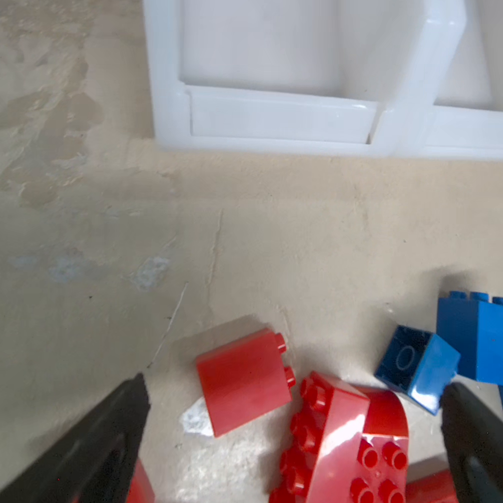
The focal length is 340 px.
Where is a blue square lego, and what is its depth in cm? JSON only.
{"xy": [420, 361], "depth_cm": 17.4}
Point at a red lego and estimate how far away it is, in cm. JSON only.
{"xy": [246, 379], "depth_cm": 15.8}
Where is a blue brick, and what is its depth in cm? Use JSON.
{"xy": [480, 327], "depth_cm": 17.9}
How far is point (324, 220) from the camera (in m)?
0.198
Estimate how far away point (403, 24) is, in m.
0.149
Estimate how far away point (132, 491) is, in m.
0.138
